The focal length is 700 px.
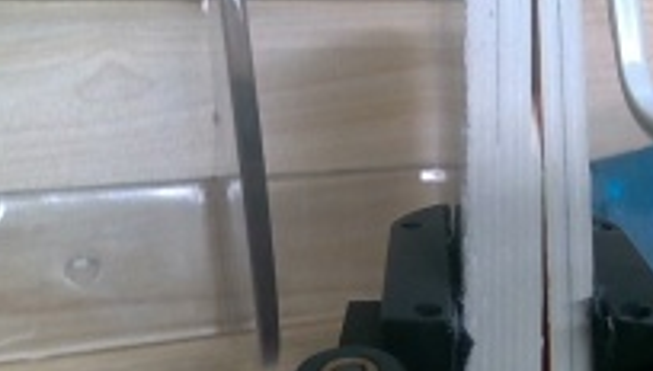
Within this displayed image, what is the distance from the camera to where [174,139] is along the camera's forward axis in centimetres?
21.7

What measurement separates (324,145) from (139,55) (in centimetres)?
6.0

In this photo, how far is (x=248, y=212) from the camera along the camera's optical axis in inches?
8.55

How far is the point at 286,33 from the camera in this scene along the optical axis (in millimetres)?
226

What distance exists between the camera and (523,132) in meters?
0.088

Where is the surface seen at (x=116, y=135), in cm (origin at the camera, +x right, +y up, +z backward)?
(-5.9, 1.4, -21.5)

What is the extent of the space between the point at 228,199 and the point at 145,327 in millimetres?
44

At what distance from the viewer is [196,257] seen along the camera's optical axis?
0.700 ft

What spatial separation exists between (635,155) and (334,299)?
0.104 m

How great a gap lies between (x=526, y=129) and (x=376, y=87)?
142 mm

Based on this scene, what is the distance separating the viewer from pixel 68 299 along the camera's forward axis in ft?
0.679

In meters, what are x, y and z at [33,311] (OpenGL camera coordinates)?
(-0.081, -0.036, -0.205)

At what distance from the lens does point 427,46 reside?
0.762ft

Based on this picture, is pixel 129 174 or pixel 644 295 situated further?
pixel 129 174

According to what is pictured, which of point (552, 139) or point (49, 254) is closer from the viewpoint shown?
point (552, 139)

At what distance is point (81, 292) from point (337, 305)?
7.3 cm

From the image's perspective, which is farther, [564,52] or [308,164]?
[308,164]

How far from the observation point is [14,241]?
208 mm

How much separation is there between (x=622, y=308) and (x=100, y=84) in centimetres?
17.6

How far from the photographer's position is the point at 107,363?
206mm

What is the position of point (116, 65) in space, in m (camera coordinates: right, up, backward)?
(-0.059, 0.034, -0.218)
